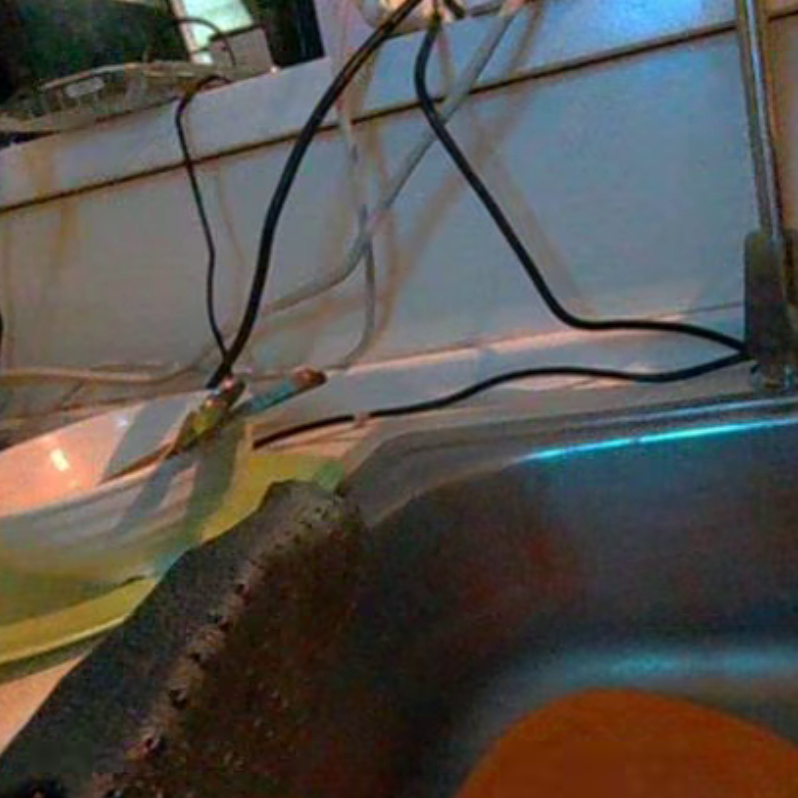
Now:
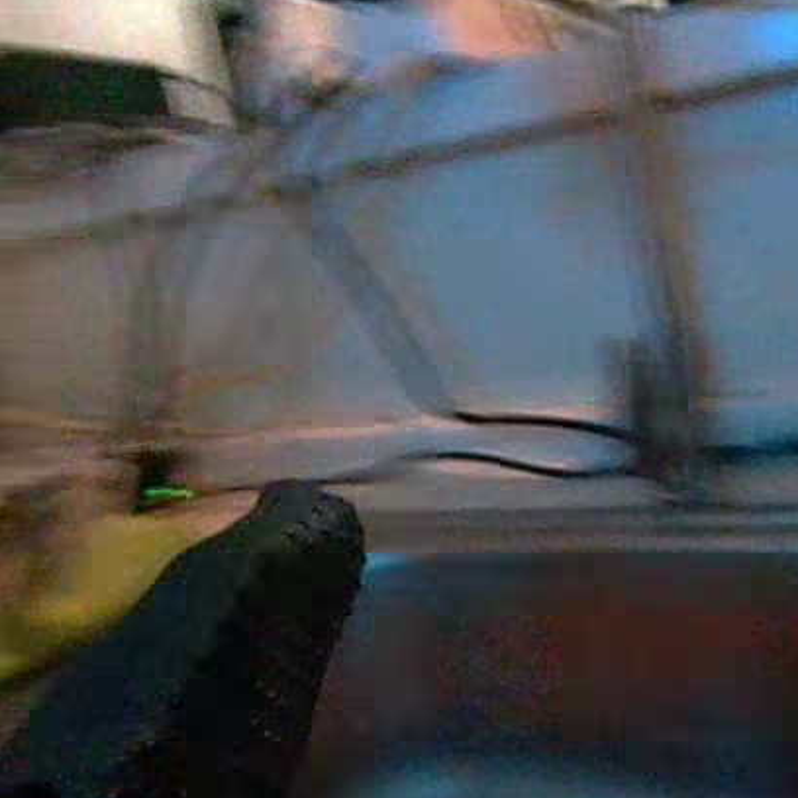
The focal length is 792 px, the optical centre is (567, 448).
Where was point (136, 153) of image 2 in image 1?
[209, 90]
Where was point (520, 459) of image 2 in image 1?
[615, 369]
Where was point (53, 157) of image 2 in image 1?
[122, 92]
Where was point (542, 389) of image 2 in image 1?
[636, 300]
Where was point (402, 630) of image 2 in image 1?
[539, 528]
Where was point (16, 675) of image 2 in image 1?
hidden
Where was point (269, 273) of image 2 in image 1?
[356, 203]
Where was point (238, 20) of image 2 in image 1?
out of view
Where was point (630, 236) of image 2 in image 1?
[730, 148]
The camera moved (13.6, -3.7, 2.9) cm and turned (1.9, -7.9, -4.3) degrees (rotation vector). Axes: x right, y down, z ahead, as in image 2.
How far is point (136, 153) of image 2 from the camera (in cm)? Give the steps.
Match in image 1: (209, 90)
Lens distortion: small
With the camera's turn undone = (209, 90) rotated by (-1.9, 7.9, 4.3) degrees = (362, 117)
Parallax in x = 362 - 136 = 226 px
Pixels from centre = 362 - 567 = -205 px
Depth = (focal length * move right - pixels from centre * move ahead) / parallax = (792 * 13.6 - (-205) * 2.9) / 226 = (10771.2 - (-594.5)) / 226 = 11365.7 / 226 = 50.3 cm
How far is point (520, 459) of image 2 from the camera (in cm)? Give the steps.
Match in image 1: (615, 369)
Lens distortion: small
With the camera's turn undone = (615, 369) rotated by (-1.9, 7.9, 4.3) degrees = (731, 402)
Parallax in x = 731 - 520 = 211 px
Pixels from centre = 731 - 567 = 164 px
Depth = (focal length * move right - pixels from centre * move ahead) / parallax = (792 * 13.6 - 164 * 2.9) / 211 = (10771.2 - 475.6) / 211 = 10295.6 / 211 = 48.8 cm
